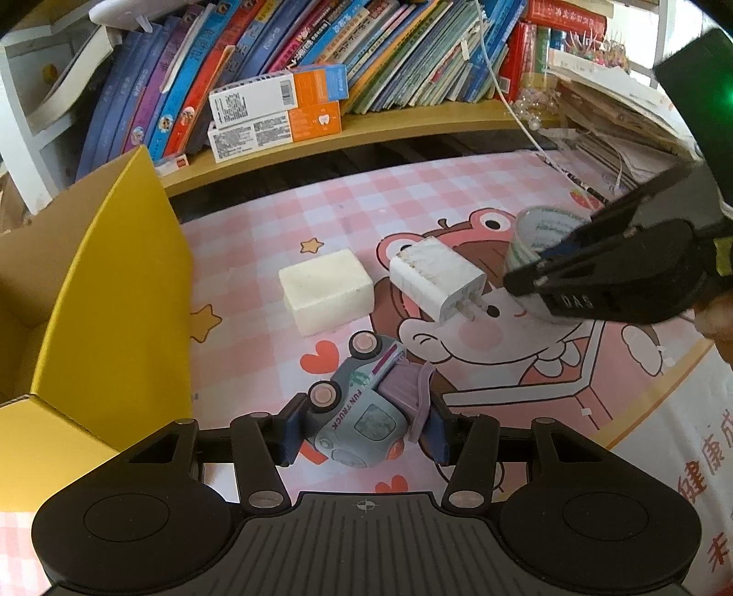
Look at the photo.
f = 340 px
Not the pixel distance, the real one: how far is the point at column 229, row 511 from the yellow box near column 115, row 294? 131 mm
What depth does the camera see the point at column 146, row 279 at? 171 mm
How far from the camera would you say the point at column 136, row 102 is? 270 mm
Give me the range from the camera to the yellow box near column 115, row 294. 130 mm
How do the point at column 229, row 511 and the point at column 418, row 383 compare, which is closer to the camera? the point at column 229, row 511
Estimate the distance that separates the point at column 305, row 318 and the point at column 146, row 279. 102 mm
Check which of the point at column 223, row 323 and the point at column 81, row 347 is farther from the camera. the point at column 223, row 323
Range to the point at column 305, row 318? 206 mm
